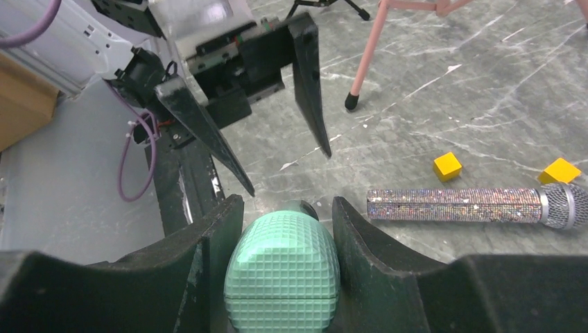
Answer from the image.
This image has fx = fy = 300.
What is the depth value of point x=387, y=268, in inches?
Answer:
The depth is 2.4 inches.
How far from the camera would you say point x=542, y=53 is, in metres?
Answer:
Point x=542, y=53 sits about 0.429 metres away.
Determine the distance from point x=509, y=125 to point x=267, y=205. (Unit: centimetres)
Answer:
35.8 centimetres or so.
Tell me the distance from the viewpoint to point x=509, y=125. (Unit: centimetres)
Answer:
Depth: 40.2 centimetres.
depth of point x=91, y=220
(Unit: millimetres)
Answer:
Looks like 570 millimetres.
